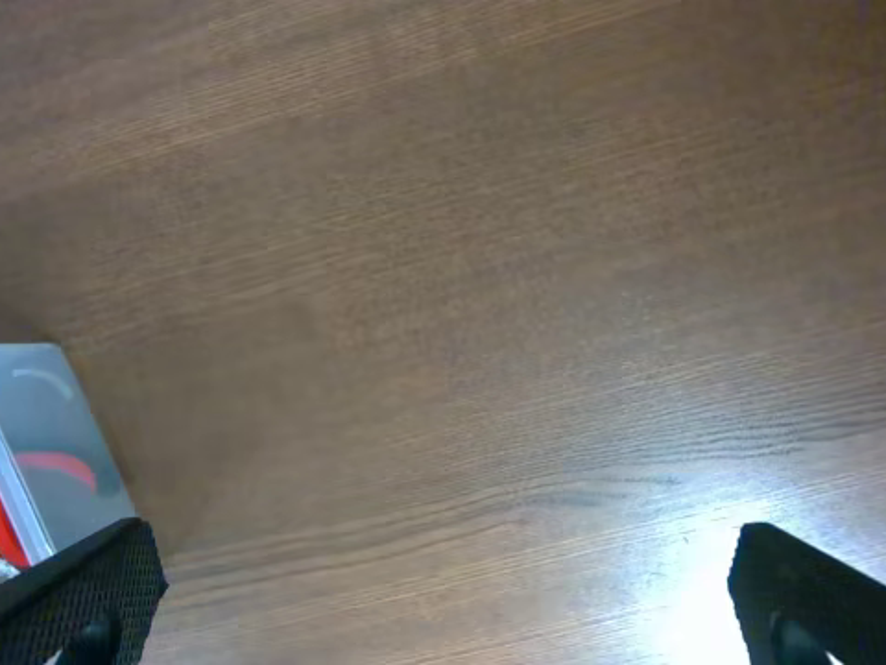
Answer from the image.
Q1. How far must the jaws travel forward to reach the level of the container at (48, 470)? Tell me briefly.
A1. Looks like 176 mm.

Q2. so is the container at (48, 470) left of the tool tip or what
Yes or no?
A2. Yes.

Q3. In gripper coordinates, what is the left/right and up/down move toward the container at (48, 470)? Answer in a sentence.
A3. Move 203 mm left and 122 mm down.

